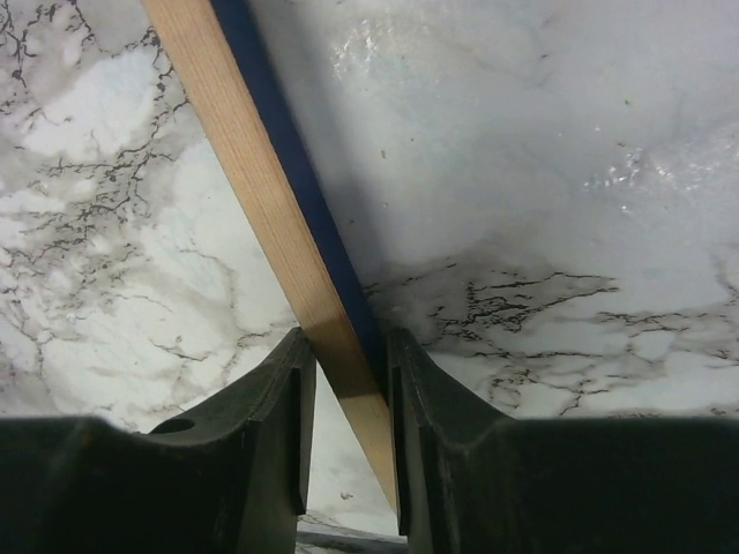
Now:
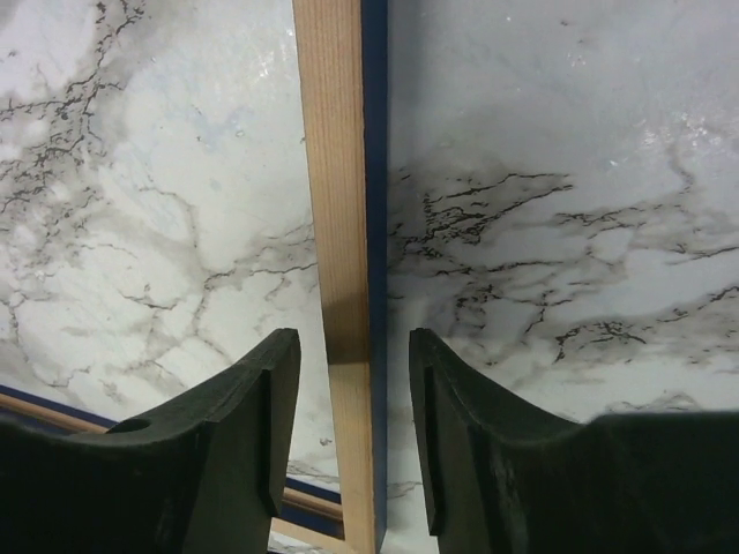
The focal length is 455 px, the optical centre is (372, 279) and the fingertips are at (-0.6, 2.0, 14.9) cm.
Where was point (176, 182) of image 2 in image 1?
[218, 248]
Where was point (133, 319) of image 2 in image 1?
[161, 366]
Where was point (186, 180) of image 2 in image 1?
[228, 247]
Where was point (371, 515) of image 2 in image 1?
out of view
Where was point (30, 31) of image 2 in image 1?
[88, 101]
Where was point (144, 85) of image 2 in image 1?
[196, 159]
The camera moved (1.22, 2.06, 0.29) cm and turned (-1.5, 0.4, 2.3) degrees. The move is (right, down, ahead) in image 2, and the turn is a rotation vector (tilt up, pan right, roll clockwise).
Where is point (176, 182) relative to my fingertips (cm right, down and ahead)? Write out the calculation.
Match in image 1: (218, 248)
Lens distortion: small
With the camera's turn undone = (218, 248) rotated by (1.5, -0.4, -2.3) degrees = (213, 242)
Shift in y = 242 - 182 = 60 px
Pixels from centre = 242 - 279 = -37 px
Depth = (focal length × move down - pixels from centre × move ahead) / shift = (455 × 2.06 - (-37) × 0.29) / 60 = (937.3 - (-10.73)) / 60 = 948.03 / 60 = 15.8 cm
Right of the camera = (x - centre x) × depth / focal length = (176 - 372) × 15.8 / 455 = -6.8 cm
Down from the camera = (y - centre y) × depth / focal length = (182 - 279) × 15.8 / 455 = -3.4 cm
From the fingertips = (right, down, depth) - fingertips = (-6.8, -3.4, 15.8) - (-0.6, 2.0, 14.9) = (-6.2, -5.4, 0.9) cm
Between the fingers? no
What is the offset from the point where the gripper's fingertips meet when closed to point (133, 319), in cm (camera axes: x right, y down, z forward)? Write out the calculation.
Match in image 1: (161, 366)
Lens distortion: small
With the camera's turn undone = (161, 366) rotated by (1.5, -0.4, -2.3) degrees = (162, 362)
Shift in y = 362 - 319 = 43 px
Pixels from centre = 362 - 279 = 83 px
Depth = (focal length × move down - pixels from centre × move ahead) / shift = (455 × 2.06 - 83 × 0.29) / 43 = (937.3 - 24.07) / 43 = 913.23 / 43 = 21.2 cm
Right of the camera ≈ -11.3 cm
Down from the camera ≈ 1.9 cm
From the fingertips = (right, down, depth) - fingertips = (-11.3, 1.9, 21.2) - (-0.6, 2.0, 14.9) = (-10.7, -0.1, 6.3) cm
Between the fingers? no
